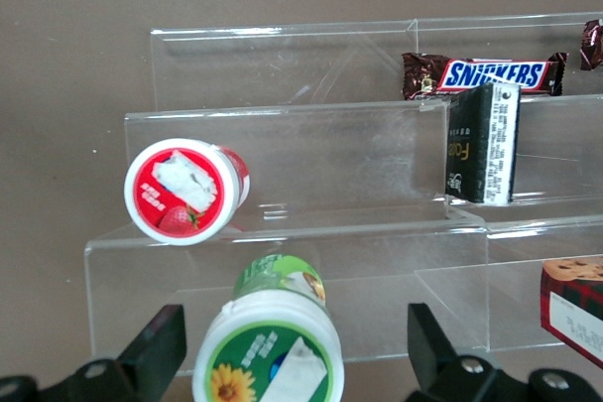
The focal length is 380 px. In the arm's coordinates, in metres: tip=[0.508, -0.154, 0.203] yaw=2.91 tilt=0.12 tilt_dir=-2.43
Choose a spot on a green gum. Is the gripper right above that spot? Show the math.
Green gum: at (270, 361)
Going straight down, the gripper lands at: (298, 309)
Gap right in the picture ~ -0.010 m
Gap up in the picture ~ -0.010 m
Picture right, in the arm's axes = (cos(yaw), sin(yaw)) = (cos(2.91), sin(2.91)) = (-0.973, 0.230)
Picture up, in the arm's axes = (-sin(yaw), cos(yaw)) = (-0.230, -0.973)
Move = gap right * picture right + gap up * picture up = -0.010 * (-0.973, 0.230) + (-0.010) * (-0.230, -0.973) = (0.012, 0.007) m
New position = tip + move = (0.508, -0.154) + (0.012, 0.007) = (0.520, -0.147) m
Distance to move = sqrt(0.012**2 + 0.007**2) = 0.014 m
Lined up (within 0.02 m)? 0.014 < 0.02, so yes
